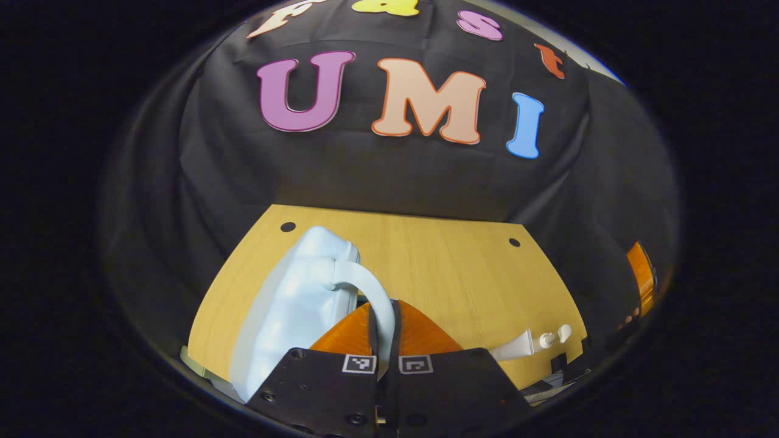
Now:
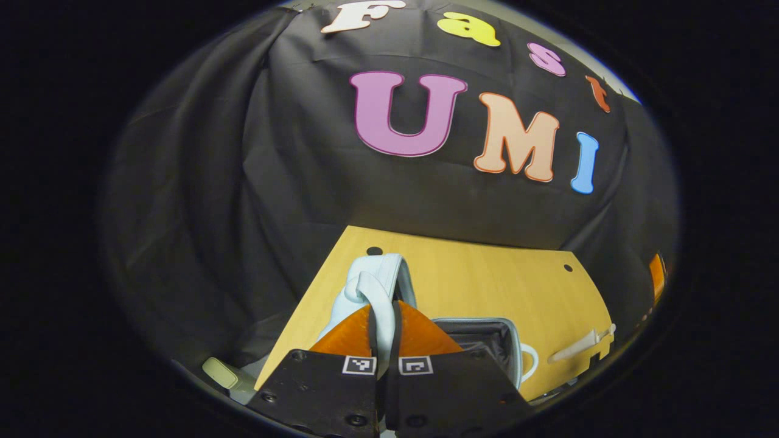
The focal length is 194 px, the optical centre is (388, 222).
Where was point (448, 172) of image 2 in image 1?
[349, 141]
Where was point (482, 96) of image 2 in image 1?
[380, 62]
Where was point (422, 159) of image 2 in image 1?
[321, 131]
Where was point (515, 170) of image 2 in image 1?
[425, 132]
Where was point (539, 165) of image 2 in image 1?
[459, 126]
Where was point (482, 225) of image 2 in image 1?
[399, 195]
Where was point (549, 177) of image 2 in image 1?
[474, 139]
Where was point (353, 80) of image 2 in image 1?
[259, 73]
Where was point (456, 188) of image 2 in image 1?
[360, 157]
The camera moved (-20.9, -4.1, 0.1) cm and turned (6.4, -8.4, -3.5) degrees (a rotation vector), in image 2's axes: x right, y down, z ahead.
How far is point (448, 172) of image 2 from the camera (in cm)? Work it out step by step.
Match in image 1: (349, 141)
Lens distortion: too large to triangulate
Depth by eye ≈ 55.7 cm
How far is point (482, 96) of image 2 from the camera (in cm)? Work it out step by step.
Match in image 1: (380, 62)
Lens distortion: too large to triangulate
Depth by eye ≈ 39.3 cm
